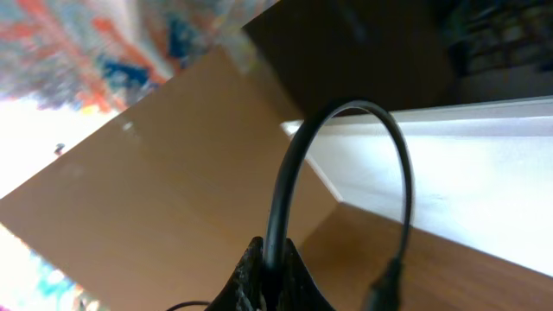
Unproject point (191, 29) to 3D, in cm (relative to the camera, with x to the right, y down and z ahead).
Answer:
(-69.0, -103.9, 233.1)

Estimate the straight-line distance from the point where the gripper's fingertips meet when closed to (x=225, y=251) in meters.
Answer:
0.946

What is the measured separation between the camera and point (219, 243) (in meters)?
0.964

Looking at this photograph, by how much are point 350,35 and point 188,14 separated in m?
1.703

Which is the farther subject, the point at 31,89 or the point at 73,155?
the point at 31,89

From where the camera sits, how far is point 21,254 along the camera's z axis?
201.7cm

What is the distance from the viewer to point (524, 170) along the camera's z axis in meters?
0.435

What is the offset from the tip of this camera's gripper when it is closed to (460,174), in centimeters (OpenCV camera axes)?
(36.6, 0.6, 45.0)

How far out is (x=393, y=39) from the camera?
3.990 feet

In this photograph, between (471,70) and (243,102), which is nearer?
(243,102)

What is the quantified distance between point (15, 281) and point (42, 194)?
193.9 cm

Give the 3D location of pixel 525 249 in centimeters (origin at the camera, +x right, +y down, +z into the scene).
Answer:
(49.8, 18.8, 55.0)

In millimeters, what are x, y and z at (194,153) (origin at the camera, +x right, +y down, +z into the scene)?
(-260, -3, 922)

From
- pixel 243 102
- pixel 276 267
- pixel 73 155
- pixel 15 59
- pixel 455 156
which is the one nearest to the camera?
pixel 276 267

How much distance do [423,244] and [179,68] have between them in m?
2.188

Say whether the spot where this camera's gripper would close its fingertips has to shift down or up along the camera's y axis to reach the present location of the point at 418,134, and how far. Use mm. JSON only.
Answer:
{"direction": "up", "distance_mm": 75}

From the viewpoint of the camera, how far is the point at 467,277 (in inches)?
24.99

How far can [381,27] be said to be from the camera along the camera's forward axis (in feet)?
3.891

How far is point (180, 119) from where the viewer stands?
2.954 feet

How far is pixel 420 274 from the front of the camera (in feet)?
2.327

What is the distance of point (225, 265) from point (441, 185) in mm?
723

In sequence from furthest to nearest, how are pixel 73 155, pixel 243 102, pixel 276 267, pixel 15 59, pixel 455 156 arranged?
pixel 15 59, pixel 243 102, pixel 73 155, pixel 455 156, pixel 276 267

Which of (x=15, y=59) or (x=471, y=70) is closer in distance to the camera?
(x=471, y=70)

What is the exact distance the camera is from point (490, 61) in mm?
1631

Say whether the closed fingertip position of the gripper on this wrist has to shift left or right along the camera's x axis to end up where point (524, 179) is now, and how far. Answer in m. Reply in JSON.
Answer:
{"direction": "right", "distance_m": 0.403}

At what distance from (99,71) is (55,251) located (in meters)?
1.745

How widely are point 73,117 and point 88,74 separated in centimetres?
33.5
